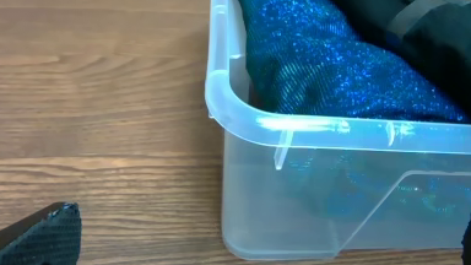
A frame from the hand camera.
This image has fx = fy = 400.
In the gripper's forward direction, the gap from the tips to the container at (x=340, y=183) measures 0.081m.
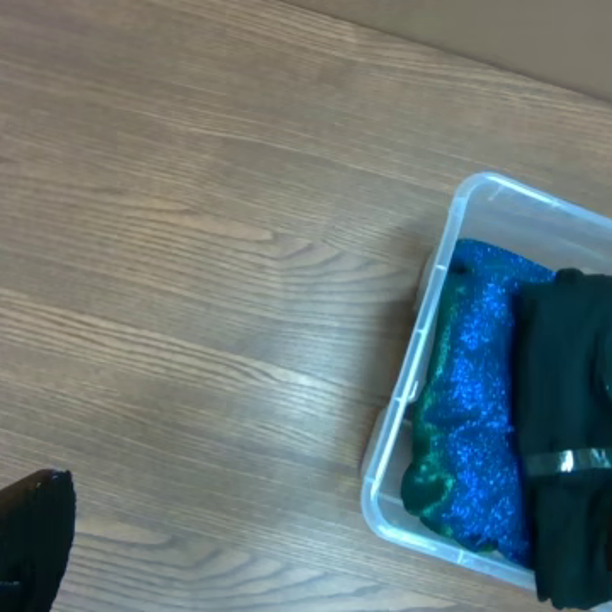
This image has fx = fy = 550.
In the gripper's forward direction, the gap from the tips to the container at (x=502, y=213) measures 0.365m.
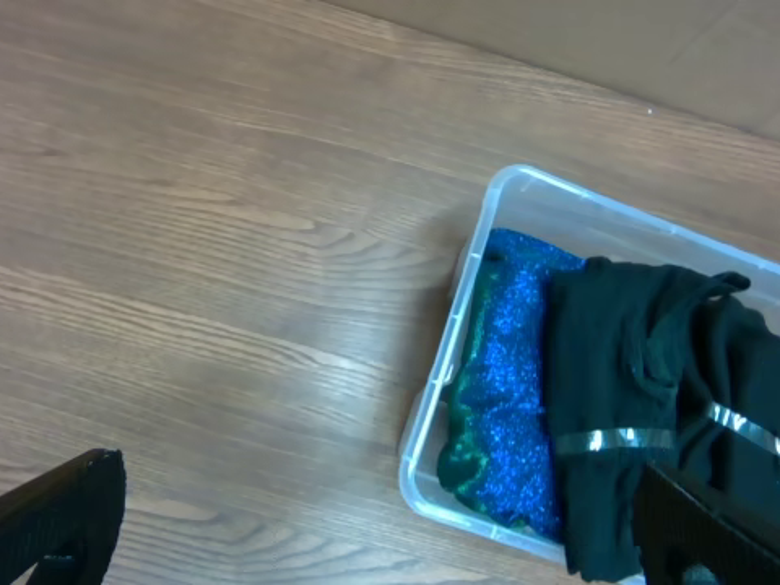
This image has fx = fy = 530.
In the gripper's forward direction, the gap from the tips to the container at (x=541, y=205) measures 0.365m.
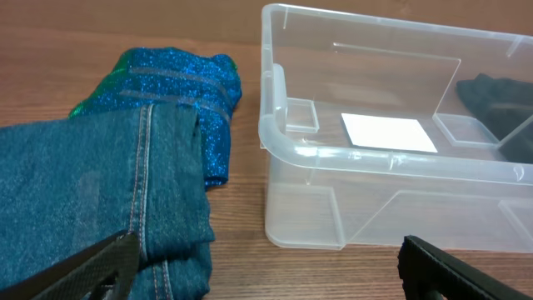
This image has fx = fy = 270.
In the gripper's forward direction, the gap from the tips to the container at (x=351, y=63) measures 0.328m.
